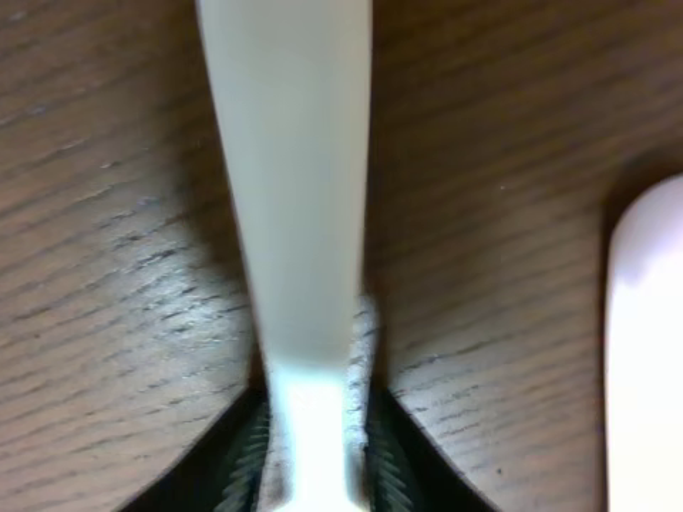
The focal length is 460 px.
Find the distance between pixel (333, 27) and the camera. Depth: 2.4 inches.
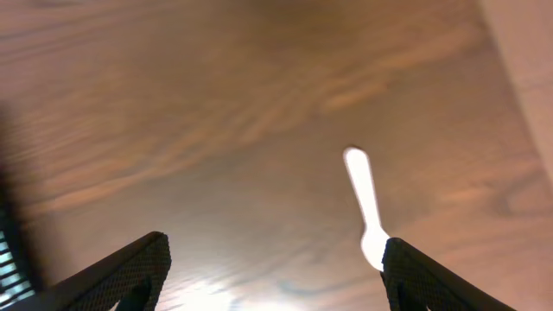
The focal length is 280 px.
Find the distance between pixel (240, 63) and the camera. Depth: 14.3 inches.
